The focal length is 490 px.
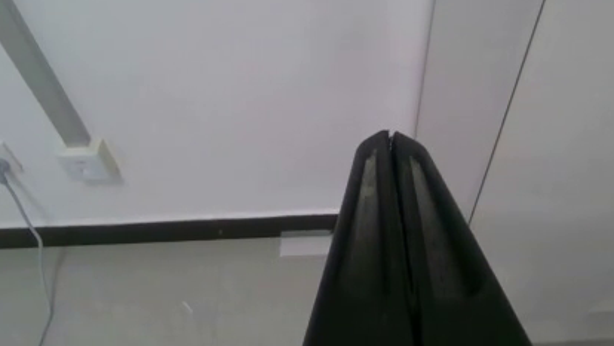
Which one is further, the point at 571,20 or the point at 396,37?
the point at 396,37

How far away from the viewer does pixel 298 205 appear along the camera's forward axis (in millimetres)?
1138

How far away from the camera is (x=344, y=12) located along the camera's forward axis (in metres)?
0.75

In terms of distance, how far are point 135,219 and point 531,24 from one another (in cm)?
100.5

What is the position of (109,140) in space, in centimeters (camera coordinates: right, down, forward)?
(-37.9, -6.4, 97.2)

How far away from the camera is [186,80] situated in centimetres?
86.0

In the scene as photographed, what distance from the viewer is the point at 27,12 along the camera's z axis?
30.29 inches

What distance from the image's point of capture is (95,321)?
113.7 cm

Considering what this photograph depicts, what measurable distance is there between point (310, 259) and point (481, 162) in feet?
2.33

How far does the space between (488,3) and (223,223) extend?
0.84 meters

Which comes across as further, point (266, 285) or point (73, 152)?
point (266, 285)

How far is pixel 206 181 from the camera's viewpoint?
3.510 feet

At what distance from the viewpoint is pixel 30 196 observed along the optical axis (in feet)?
3.65

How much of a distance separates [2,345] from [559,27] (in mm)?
1248

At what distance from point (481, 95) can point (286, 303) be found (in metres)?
0.75

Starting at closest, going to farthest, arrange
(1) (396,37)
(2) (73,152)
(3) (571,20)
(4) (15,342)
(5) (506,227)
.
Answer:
(3) (571,20) < (5) (506,227) < (1) (396,37) < (2) (73,152) < (4) (15,342)

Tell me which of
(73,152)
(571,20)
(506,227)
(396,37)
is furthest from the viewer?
(73,152)

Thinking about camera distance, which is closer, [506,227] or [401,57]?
[506,227]

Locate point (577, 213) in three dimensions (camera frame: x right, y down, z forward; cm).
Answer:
(35.8, 5.3, 61.5)

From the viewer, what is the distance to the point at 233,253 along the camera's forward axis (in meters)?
1.22

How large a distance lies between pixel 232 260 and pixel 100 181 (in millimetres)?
347

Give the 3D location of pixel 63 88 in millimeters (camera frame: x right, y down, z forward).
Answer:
(-420, -147, 876)

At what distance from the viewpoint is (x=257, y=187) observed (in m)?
1.09
